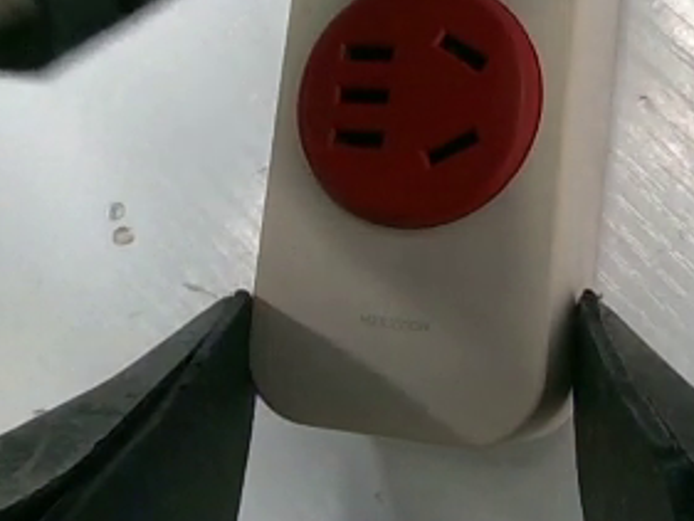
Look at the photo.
Depth estimate for the spot at x=468, y=514, please. I need it in millimeters.
Answer:
161
Depth estimate for the spot at x=675, y=114, please. I need it in millimeters.
Answer:
152
Depth estimate for the spot at x=55, y=312, please. I need it in millimeters.
Answer:
198
